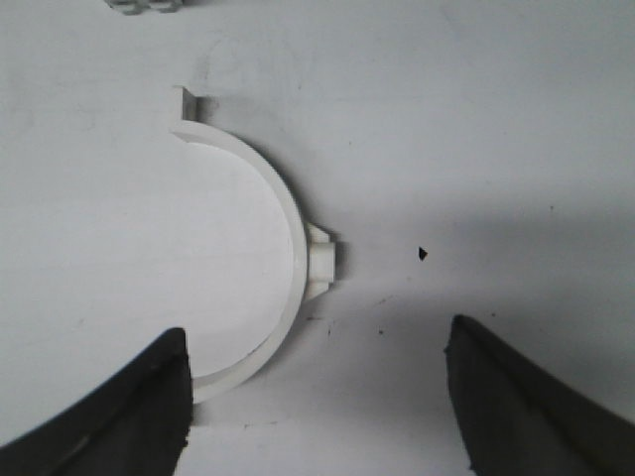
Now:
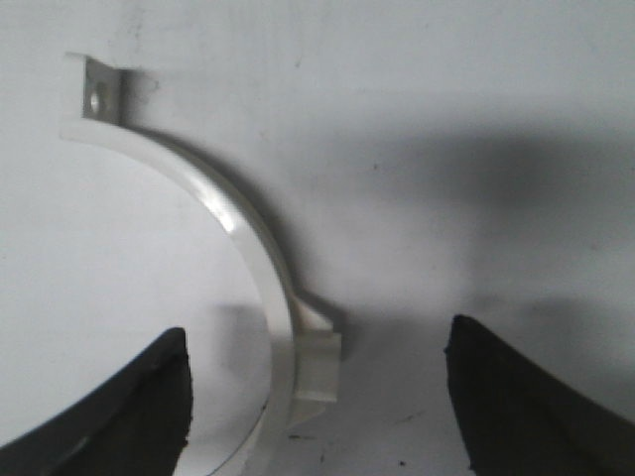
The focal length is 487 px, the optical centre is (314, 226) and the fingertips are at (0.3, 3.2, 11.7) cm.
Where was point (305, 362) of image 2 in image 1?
[313, 255]
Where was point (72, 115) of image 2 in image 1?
[176, 118]
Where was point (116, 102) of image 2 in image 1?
[195, 114]
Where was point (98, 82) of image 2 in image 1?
[187, 102]
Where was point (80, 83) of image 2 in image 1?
[181, 101]
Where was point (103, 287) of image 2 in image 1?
[185, 228]
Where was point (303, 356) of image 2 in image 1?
[312, 253]
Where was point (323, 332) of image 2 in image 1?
[324, 240]
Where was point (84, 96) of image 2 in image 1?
[182, 108]
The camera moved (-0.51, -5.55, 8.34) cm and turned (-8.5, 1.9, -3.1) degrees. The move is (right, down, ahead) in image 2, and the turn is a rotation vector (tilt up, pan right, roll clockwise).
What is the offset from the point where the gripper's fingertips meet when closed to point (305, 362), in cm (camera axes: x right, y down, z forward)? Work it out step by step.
In image 1: (313, 255)
Lens distortion: small
Without the rotation = (313, 255) rotated by (8.5, -1.9, 3.1) degrees = (297, 182)
Disparity in y = 182 − 362 = -180 px
Pixels from centre = 182 − 226 = -44 px
Depth = (focal length × move down − pixels from centre × move ahead) / disparity = (487 × (-5.55) − (-44) × 8.34) / (-180) = (-2702.85 − (-366.96)) / (-180) = -2335.89 / (-180) = 13.0 cm
Right of the camera = (x − centre x) × depth / focal length = (305 − 314) × 13.0 / 487 = -0.2 cm
Down from the camera = (y − centre y) × depth / focal length = (362 − 226) × 13.0 / 487 = 3.6 cm
From the fingertips = (right, down, depth) − fingertips = (-0.2, 3.6, 13.0) − (0.3, 3.2, 11.7) = (-0.5, 0.4, 1.3) cm
Is that point where the fingertips would close? maybe
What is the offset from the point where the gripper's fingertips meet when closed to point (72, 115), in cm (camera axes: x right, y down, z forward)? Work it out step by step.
In image 1: (176, 118)
Lens distortion: small
Without the rotation = (176, 118) rotated by (8.5, -1.9, 3.1) degrees = (160, 29)
Disparity in x = 160 − 72 = 88 px
Pixels from centre = 160 − 314 = -154 px
Depth = (focal length × move right − pixels from centre × move ahead) / disparity = (487 × (-0.51) − (-154) × 8.34) / 88 = (-248.37 − (-1284.36)) / 88 = 1035.99 / 88 = 11.8 cm
Right of the camera = (x − centre x) × depth / focal length = (72 − 314) × 11.8 / 487 = -5.9 cm
Down from the camera = (y − centre y) × depth / focal length = (115 − 226) × 11.8 / 487 = -2.7 cm
From the fingertips = (right, down, depth) − fingertips = (-5.9, -2.7, 11.8) − (0.3, 3.2, 11.7) = (-6.2, -5.9, 0.1) cm
Is that point where the fingertips would close? no
